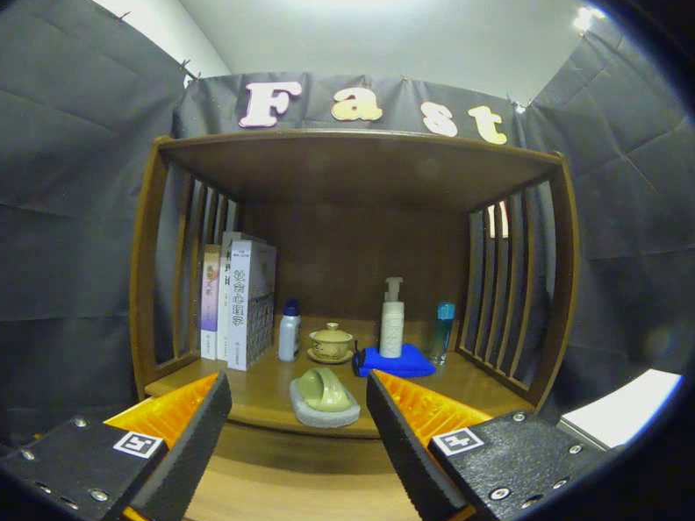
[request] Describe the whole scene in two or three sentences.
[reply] A wooden shelf with slatted sides holds books, several bottles, a lidded teacup, a folded blue item and a green slipper-shaped object with a grey base. Dark fabric hangs around the shelf, and letters spelling "Fast" are fixed above it. Two gripper fingers with orange and black parts reach in from the bottom of the view.
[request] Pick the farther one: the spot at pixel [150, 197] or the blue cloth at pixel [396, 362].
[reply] the blue cloth at pixel [396, 362]
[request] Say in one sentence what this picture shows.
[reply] A gripper faces a wooden shelf that holds books, bottles and a few other household items.
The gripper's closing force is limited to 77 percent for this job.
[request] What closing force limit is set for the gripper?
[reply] 77 percent
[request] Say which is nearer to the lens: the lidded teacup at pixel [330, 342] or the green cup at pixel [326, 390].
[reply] the green cup
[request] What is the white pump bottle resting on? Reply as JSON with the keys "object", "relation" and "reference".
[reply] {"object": "white pump bottle", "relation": "on", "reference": "folded blue cloth-like item"}
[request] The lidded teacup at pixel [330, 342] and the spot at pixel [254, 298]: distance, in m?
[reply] 0.162 m
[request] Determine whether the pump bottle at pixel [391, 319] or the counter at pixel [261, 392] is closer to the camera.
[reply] the counter
